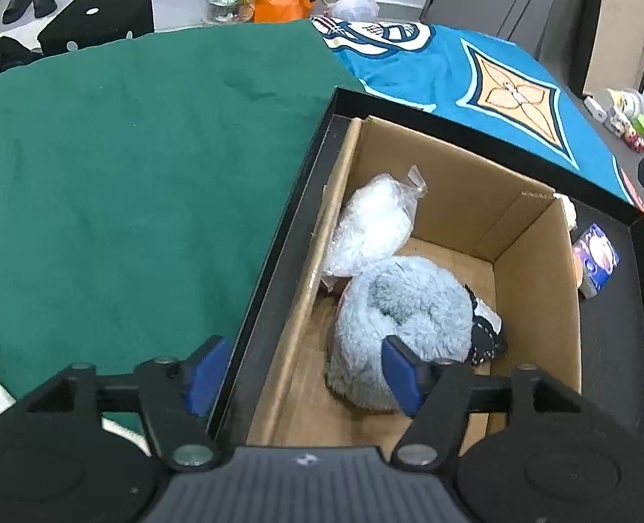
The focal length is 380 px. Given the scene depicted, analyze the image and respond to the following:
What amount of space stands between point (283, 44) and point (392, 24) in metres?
0.196

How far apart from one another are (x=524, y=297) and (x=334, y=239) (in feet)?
0.455

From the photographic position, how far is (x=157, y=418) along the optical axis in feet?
0.226

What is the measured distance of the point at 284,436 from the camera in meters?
0.209

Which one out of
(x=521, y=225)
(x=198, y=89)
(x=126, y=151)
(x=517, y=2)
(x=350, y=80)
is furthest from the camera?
(x=517, y=2)

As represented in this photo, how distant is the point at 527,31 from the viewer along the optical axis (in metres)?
0.976

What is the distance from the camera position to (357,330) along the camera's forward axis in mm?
192

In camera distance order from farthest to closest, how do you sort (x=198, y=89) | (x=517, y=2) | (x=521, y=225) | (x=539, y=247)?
(x=517, y=2) > (x=198, y=89) > (x=521, y=225) > (x=539, y=247)

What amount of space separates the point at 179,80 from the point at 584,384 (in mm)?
502

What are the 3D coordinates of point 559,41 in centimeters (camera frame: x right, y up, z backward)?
(48.3, 43.3, -56.1)

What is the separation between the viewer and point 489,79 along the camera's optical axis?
0.465 m

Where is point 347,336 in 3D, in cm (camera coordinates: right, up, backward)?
(1.3, -3.8, -19.2)

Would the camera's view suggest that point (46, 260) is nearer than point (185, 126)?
Yes

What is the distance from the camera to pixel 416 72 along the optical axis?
0.428 metres

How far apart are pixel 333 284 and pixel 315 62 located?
0.305m

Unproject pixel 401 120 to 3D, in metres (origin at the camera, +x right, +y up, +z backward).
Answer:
(0.081, 0.142, -0.362)

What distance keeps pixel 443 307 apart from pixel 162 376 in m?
0.147

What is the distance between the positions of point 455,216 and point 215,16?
1.205 metres

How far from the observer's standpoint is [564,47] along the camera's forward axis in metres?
0.568

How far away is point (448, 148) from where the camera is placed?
0.227m

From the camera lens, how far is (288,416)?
216mm

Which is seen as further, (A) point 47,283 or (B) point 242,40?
(B) point 242,40

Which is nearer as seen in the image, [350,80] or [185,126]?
[185,126]
